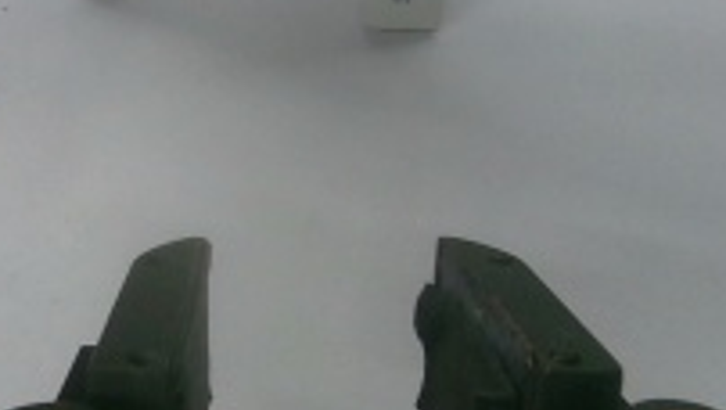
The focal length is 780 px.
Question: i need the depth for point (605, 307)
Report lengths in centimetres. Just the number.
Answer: 15.7

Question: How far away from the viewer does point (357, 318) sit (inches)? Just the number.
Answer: 6.3

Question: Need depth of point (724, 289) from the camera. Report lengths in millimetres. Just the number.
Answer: 158

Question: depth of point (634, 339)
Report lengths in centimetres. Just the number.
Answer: 15.4

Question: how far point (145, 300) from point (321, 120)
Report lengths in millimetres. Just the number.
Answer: 103

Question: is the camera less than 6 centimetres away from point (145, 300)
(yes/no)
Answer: no

